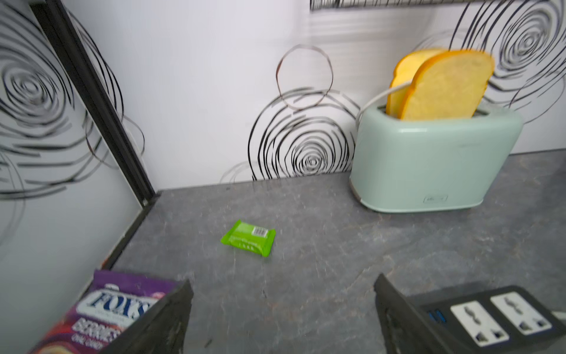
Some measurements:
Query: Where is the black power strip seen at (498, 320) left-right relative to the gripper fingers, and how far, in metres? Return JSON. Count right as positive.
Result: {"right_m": 0.224}
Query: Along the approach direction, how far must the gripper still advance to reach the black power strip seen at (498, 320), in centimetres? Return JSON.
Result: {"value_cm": 5.7}
